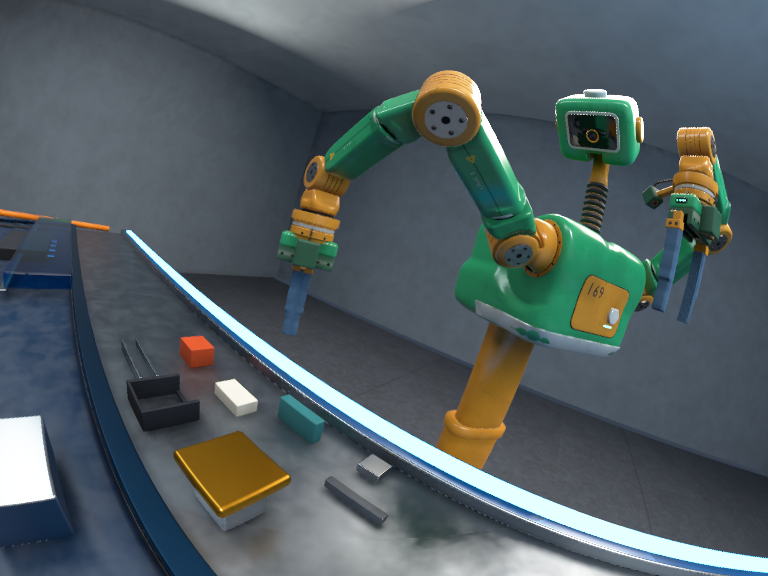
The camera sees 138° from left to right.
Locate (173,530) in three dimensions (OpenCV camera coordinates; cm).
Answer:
(-15.9, 18.3, 15.4)

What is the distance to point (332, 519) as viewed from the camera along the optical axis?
28.7cm

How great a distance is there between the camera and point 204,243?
169.83 inches

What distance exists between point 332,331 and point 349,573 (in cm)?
352.1

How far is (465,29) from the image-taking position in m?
2.11

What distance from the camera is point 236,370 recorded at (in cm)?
54.7

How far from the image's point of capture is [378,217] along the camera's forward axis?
462.5 centimetres

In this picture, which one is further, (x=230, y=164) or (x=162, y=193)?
(x=230, y=164)

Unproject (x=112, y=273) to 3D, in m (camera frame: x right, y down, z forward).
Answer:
(-0.887, -0.047, 0.777)

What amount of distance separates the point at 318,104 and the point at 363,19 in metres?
2.87

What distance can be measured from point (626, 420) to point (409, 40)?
479.0 cm

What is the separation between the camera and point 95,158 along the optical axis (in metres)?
2.53

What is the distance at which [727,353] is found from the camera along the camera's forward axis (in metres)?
2.06

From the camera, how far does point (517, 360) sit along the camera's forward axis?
25.33 inches

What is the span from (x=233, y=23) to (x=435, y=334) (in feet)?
15.26

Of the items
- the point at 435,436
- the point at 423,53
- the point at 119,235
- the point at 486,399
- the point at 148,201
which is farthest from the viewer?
the point at 148,201

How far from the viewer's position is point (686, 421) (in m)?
2.30

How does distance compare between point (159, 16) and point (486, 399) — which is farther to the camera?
point (159, 16)

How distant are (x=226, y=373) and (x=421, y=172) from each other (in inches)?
165.92

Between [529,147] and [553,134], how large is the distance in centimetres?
37.1

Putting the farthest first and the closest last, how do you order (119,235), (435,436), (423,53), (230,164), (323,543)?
(230,164) → (423,53) → (435,436) → (119,235) → (323,543)

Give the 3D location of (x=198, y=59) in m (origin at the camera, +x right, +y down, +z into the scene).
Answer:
(-2.578, -3.176, 3.099)

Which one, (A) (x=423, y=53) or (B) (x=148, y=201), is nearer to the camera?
(A) (x=423, y=53)
